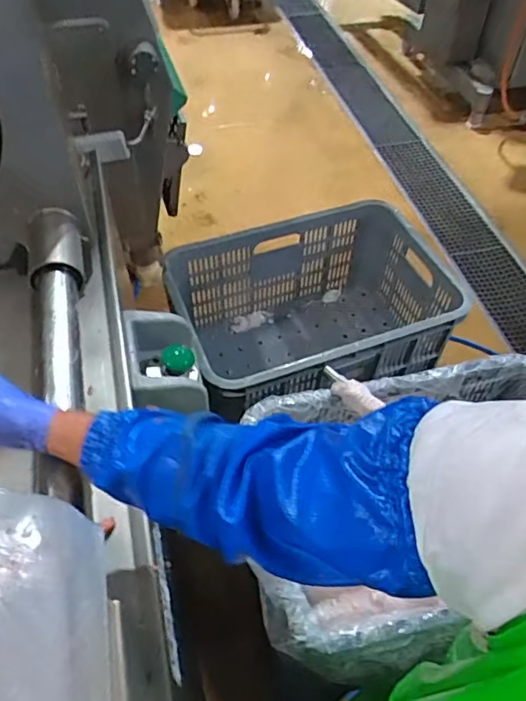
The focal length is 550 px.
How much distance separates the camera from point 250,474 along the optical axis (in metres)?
0.405

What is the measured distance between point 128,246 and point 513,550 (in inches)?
74.84

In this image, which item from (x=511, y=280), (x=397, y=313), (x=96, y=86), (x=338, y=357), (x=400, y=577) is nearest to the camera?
(x=400, y=577)

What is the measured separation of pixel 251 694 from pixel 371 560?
1.130 m

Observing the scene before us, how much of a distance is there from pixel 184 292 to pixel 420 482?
932 mm

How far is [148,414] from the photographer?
497 millimetres

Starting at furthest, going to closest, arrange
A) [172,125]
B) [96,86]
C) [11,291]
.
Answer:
[172,125], [96,86], [11,291]

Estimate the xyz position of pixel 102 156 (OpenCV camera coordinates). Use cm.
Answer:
(-43.7, -52.8, 148.9)

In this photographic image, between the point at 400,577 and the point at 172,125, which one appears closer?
the point at 400,577

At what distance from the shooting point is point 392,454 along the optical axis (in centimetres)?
32.8

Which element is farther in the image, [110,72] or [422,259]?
[110,72]

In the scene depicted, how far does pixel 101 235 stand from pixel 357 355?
18.72 inches

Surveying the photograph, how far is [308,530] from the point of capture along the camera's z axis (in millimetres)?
356

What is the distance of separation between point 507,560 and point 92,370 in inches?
23.09

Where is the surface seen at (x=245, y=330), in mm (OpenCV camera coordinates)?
(-43, -50, 1324)

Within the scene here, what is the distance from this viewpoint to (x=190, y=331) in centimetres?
86.8

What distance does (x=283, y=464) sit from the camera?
1.292 ft

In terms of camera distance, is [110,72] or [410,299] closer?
[410,299]

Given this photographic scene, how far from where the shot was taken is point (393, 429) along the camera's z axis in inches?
13.68

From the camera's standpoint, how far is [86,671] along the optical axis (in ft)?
1.042

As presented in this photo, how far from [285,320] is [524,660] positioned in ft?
3.675

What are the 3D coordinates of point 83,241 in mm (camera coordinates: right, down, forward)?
(-261, -158, 795)

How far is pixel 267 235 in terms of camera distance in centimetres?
116.2
